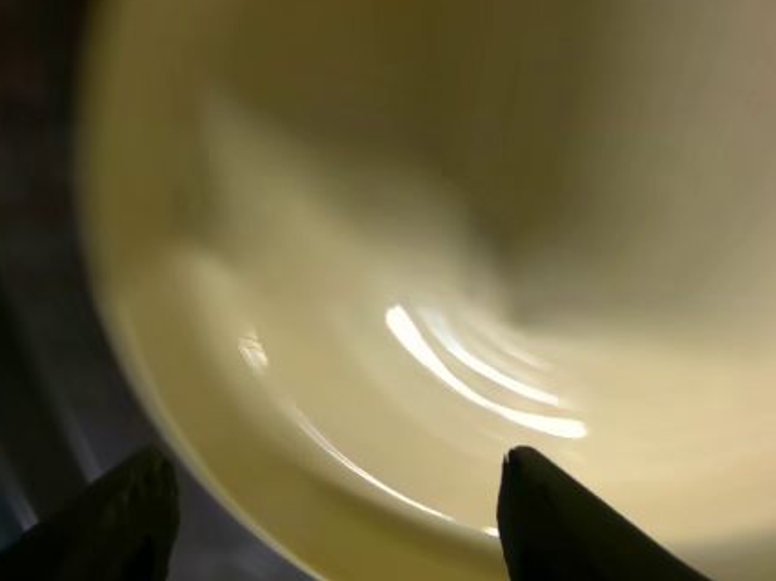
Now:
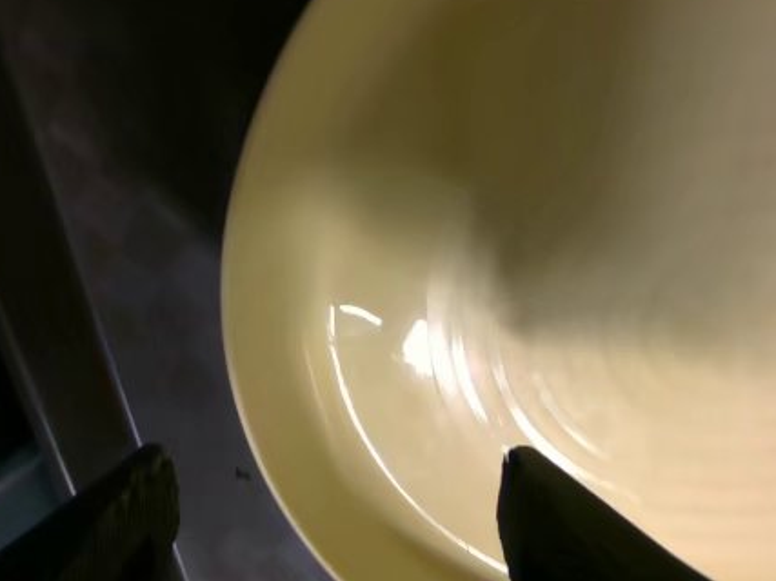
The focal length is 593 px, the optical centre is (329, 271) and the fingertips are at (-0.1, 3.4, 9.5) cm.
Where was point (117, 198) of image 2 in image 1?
[12, 162]
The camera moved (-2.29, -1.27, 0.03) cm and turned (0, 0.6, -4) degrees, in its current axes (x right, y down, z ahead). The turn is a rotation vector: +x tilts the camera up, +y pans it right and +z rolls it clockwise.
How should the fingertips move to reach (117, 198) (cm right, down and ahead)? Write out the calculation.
Match in image 1: (12, 162)
Lens distortion: small
Without the rotation = (12, 162) rotated by (0, -0.6, 4) degrees = (12, 139)
Disparity in x = 12 - 117 = -105 px
Pixels from centre = 12 - 329 = -317 px
Depth = (focal length * move right - pixels from centre * move ahead) / disparity = (593 * (-2.29) - (-317) * 0.03) / (-105) = (-1357.97 - (-9.51)) / (-105) = -1348.46 / (-105) = 12.8 cm
Right of the camera = (x - centre x) * depth / focal length = (117 - 329) * 12.8 / 593 = -4.6 cm
Down from the camera = (y - centre y) * depth / focal length = (198 - 271) * 12.8 / 593 = -1.6 cm
Offset = (right, down, depth) - fingertips = (-4.6, -1.6, 12.8) - (-0.1, 3.4, 9.5) = (-4.5, -5.0, 3.3) cm
Is that point where the fingertips would close? no
